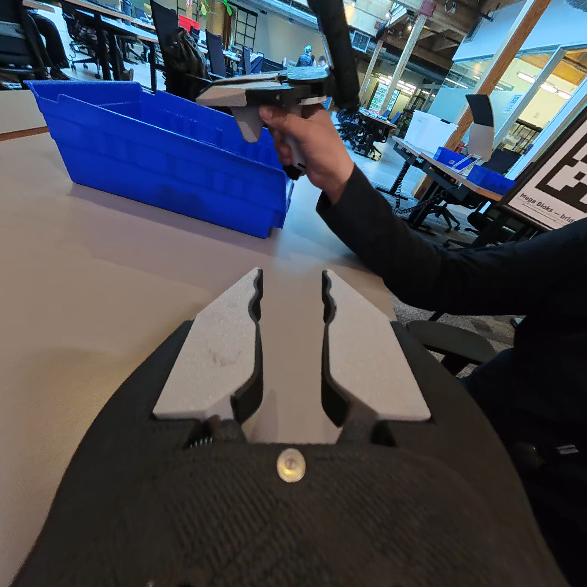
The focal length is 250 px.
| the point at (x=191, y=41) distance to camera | 5.7 feet |
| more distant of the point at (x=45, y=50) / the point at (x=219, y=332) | The point at (x=45, y=50) |
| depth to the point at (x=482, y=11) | 15.8 feet |
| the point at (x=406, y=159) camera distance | 9.9 feet |
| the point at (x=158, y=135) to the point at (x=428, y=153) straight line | 11.9 feet |
